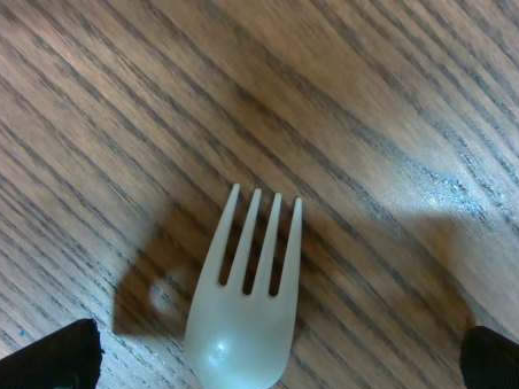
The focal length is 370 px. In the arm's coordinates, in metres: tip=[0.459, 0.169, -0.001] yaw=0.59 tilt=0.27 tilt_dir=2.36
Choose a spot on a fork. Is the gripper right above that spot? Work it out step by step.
Fork: pixel (240, 323)
Going straight down, the gripper lands at: (280, 339)
Offset right in the image ≈ -0.010 m
Offset up in the image ≈ 0.004 m
Image right, in the arm's axes = (cos(yaw), sin(yaw)) = (cos(0.59), sin(0.59)) = (0.831, 0.556)
Image up, in the arm's axes = (-sin(yaw), cos(yaw)) = (-0.556, 0.831)
Move = offset right × image right + offset up × image up = -0.010 × (0.831, 0.556) + 0.004 × (-0.556, 0.831) = (-0.011, -0.002) m
Target = tip + move = (0.459, 0.169) + (-0.011, -0.002) = (0.448, 0.167) m
Length of the move = √((-0.011)² + (-0.002)²) = 0.011 m
Lined up (within 0.02 m)? 0.011 < 0.02, so yes
